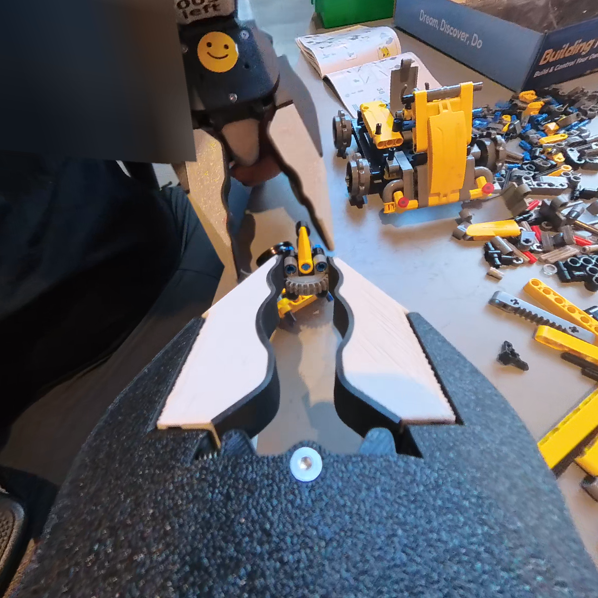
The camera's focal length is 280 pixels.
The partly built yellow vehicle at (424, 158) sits 19.7 centimetres from the camera.
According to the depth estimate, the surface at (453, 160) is 18.8 centimetres from the camera.
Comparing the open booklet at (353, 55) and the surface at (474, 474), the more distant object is the open booklet at (353, 55).
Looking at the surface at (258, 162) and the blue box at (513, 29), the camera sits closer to the surface at (258, 162).
